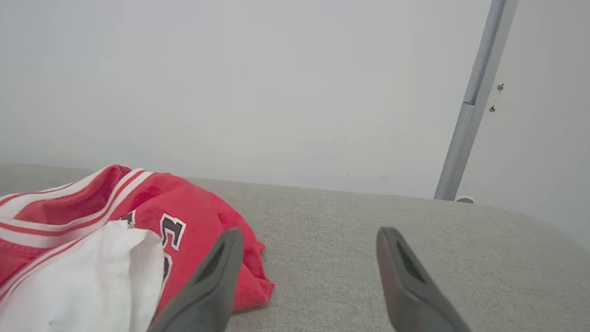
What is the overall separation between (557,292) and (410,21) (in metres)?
0.399

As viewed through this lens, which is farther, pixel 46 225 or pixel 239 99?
pixel 239 99

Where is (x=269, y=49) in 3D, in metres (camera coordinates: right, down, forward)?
(-0.040, -0.182, 0.521)

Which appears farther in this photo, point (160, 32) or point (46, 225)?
point (160, 32)

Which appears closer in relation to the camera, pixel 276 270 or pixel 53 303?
pixel 53 303

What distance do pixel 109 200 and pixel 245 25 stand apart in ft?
1.152

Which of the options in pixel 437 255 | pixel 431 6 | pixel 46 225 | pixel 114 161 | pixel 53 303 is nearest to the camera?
pixel 53 303

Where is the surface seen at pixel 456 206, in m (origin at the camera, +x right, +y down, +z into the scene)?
(0.209, 0.052, 0.420)

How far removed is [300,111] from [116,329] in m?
0.439

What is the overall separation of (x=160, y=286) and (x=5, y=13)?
0.583 m

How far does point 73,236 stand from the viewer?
0.237 meters

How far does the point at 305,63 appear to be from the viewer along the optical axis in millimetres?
527

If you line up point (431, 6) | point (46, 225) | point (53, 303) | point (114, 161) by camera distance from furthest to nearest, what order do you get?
point (114, 161) > point (431, 6) > point (46, 225) > point (53, 303)

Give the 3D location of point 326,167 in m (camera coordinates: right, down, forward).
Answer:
(0.057, 0.004, 0.598)

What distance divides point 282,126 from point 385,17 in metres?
0.232

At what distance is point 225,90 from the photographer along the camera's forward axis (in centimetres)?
55.1

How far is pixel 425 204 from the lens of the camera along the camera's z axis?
416 millimetres

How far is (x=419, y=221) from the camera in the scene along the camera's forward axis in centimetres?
36.8

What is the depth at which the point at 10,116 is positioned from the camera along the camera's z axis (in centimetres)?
58.3

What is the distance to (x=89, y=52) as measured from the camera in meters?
0.533

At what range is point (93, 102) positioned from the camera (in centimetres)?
56.8

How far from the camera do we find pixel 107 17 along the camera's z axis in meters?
0.511

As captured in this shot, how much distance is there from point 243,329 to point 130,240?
3.80 inches
